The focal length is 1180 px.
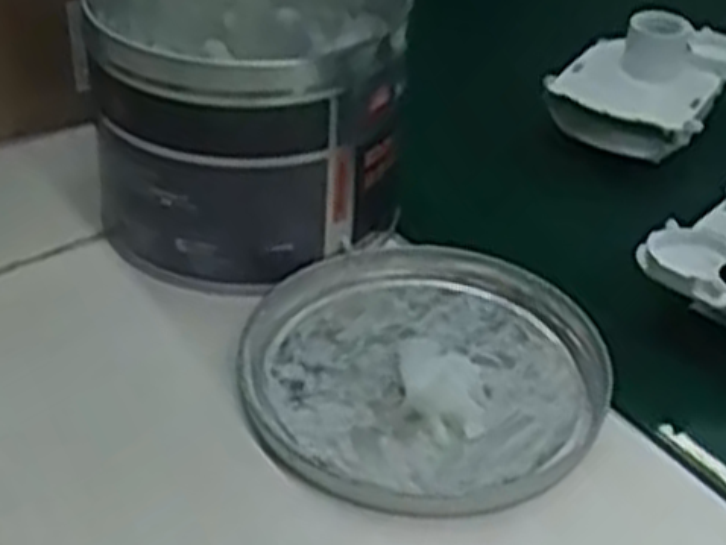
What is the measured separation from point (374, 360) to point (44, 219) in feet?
0.52

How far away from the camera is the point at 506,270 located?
0.48m

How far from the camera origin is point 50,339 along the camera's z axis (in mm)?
441

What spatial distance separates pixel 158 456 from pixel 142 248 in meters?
0.10

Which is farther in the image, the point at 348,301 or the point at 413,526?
the point at 348,301

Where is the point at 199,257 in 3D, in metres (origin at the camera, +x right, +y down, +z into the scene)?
(-0.064, -0.006, 0.459)

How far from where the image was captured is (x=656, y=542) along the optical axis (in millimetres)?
372

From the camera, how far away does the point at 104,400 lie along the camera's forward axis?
0.41 meters

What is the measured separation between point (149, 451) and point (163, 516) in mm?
28

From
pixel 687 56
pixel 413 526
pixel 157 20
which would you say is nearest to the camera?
pixel 413 526

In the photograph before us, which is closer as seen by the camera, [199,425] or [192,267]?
[199,425]

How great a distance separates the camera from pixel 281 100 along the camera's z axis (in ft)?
1.39

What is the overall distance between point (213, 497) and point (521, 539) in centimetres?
9.9

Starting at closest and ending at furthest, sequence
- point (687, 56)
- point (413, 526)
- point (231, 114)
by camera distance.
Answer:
1. point (413, 526)
2. point (231, 114)
3. point (687, 56)

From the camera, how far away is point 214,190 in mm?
440

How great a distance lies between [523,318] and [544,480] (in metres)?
0.08

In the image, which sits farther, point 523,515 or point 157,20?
point 157,20

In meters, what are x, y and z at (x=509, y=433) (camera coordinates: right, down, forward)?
(0.051, 0.056, 0.414)

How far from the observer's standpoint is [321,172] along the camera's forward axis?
44.0cm

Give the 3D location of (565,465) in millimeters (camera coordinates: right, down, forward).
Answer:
(68, 65, 402)

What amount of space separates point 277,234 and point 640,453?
0.508 feet

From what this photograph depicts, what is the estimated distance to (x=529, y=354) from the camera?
1.470 feet

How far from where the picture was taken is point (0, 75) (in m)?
0.54
